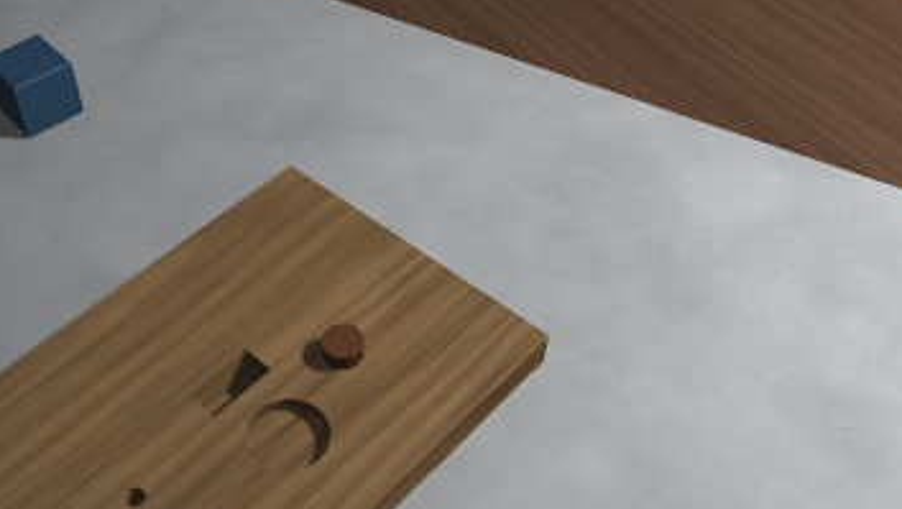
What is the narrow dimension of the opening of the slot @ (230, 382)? 1.2 centimeters
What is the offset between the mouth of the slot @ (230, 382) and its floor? 1.3 centimeters
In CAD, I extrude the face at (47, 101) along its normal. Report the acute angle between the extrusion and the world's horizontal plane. 0°
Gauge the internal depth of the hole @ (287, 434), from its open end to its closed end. 0.5 centimeters
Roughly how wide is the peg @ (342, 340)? 1.4 centimeters
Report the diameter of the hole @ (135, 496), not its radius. 0.6 centimeters
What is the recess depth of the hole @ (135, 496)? 0.6 centimeters
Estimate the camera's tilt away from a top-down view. 43°
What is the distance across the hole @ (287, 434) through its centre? 2.6 centimeters
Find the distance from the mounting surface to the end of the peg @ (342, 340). 0.6 centimeters
